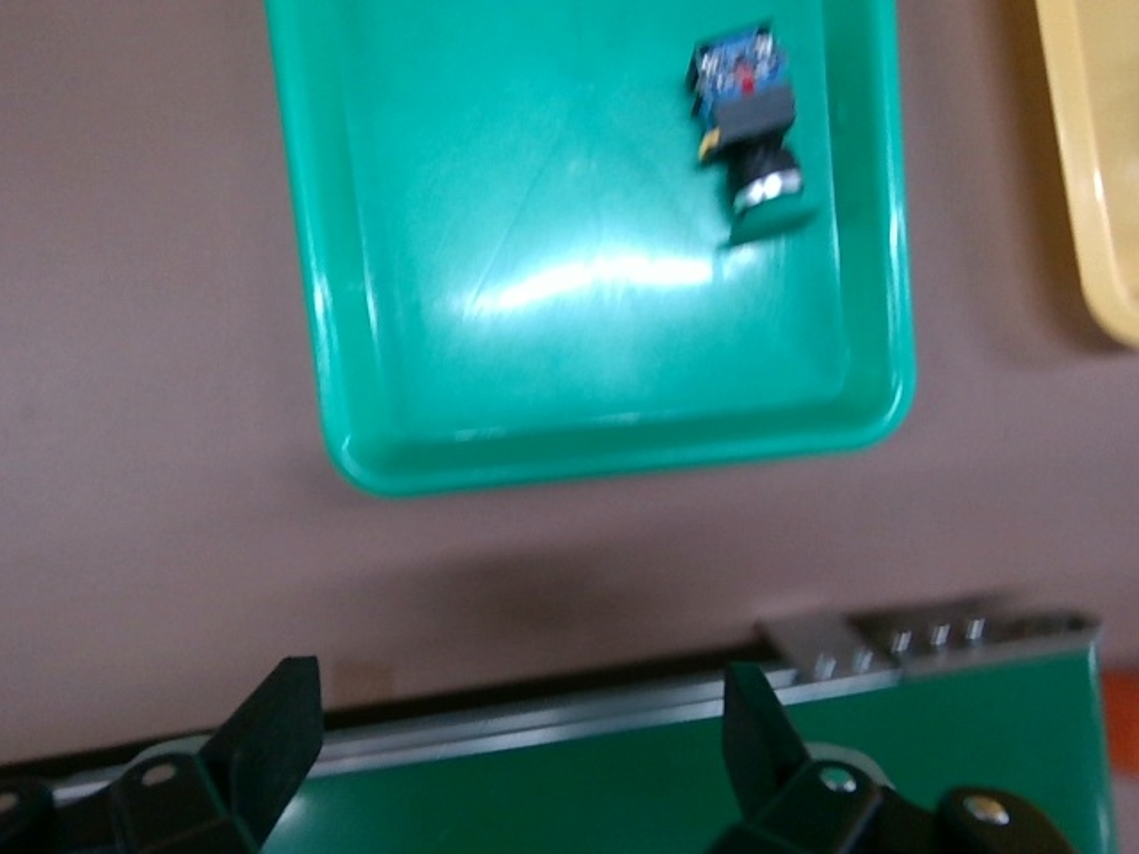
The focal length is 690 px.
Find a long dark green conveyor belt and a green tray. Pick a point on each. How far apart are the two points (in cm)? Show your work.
Long dark green conveyor belt: at (622, 783), depth ≈ 25.9 cm
Green tray: at (607, 452), depth ≈ 29.7 cm
Gap across the image ≈ 12.4 cm
Depth gap = 29.7 - 25.9 = 3.8 cm
Straight-line distance = √(gap across the image² + depth gap²) = √(12.4² + 3.8²) = 13.0 cm
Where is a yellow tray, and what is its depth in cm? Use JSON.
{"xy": [1095, 178], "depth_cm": 27.8}
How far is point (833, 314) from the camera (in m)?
0.31
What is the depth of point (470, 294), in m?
0.31
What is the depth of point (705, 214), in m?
0.30
